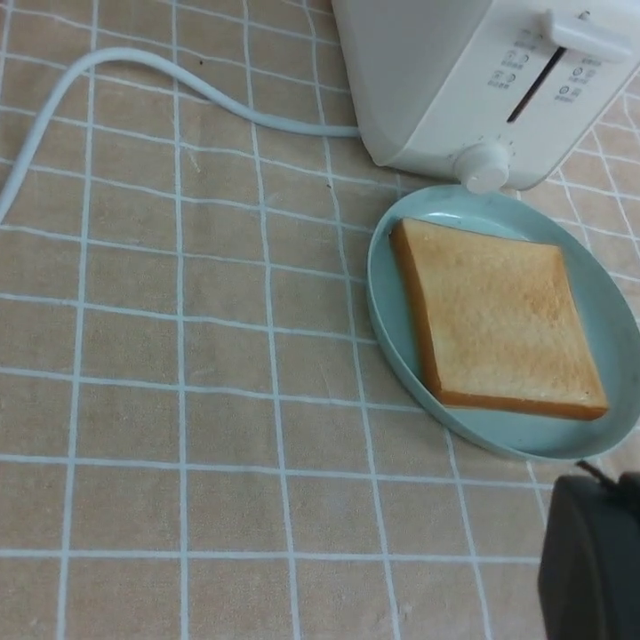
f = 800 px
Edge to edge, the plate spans 7.2 inches.
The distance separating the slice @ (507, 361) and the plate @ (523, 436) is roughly 1.7 inches.
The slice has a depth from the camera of 16.9 inches.
